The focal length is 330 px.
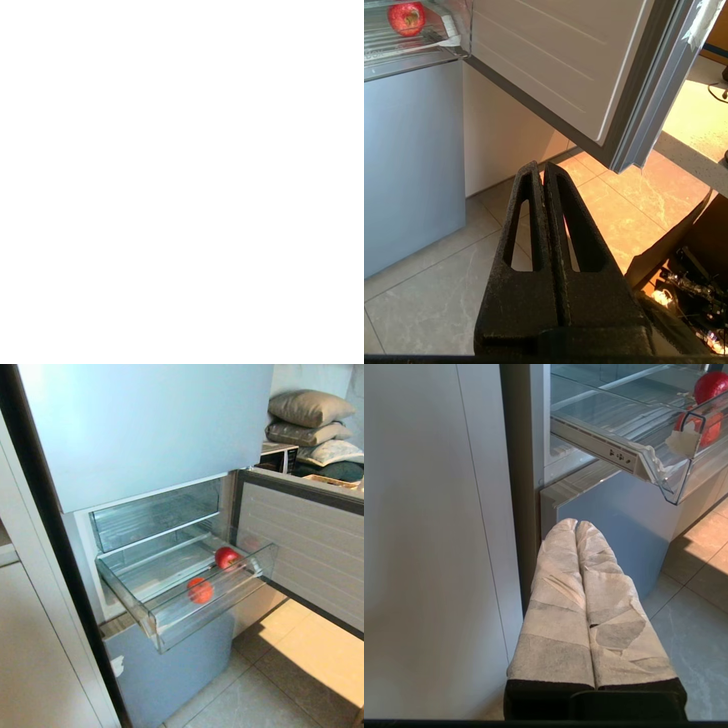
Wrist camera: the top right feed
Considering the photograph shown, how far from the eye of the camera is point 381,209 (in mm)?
950

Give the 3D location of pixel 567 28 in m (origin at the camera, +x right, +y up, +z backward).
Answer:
(0.027, 0.202, -0.433)

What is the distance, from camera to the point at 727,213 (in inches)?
44.04

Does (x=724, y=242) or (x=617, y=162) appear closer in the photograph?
(x=617, y=162)

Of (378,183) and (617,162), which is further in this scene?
(378,183)

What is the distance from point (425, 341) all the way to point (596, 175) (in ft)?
3.528

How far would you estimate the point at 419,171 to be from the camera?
3.174 feet

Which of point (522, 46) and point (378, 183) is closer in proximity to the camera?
point (522, 46)

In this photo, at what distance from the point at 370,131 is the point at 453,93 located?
0.243 m

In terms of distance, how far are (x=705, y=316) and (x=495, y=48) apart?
1.139 metres

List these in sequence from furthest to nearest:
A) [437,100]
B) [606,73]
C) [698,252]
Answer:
1. [698,252]
2. [437,100]
3. [606,73]

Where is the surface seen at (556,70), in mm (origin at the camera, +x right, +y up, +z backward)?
(14, 164, -486)

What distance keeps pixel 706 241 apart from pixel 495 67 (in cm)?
99.2

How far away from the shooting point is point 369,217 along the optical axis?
0.938 meters

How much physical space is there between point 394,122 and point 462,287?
0.640 metres

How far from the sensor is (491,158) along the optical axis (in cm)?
129.0

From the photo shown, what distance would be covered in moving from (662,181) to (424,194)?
3.897 feet

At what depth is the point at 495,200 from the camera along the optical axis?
1464 millimetres

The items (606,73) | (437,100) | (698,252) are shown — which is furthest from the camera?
(698,252)

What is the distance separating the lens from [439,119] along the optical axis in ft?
2.962

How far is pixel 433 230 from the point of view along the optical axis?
1.183 metres

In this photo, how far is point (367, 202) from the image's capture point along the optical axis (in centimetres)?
89.8

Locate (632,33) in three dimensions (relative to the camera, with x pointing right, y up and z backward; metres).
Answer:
(0.097, 0.170, -0.381)
